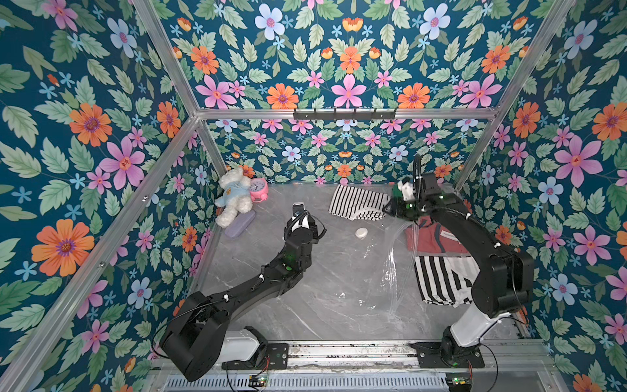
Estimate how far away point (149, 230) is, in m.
0.750
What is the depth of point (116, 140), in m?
0.630
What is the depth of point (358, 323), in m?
0.816
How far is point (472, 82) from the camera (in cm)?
87.1
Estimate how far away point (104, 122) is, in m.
0.599
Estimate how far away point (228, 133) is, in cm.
103.3
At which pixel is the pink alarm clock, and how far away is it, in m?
(259, 186), 1.186 m
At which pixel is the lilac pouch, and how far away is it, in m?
(242, 219), 1.052 m
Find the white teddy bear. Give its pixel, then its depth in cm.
(236, 196), 107.8 cm
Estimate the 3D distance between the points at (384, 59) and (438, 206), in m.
0.543
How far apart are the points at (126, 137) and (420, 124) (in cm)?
101.2
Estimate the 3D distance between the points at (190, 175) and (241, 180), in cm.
20.0
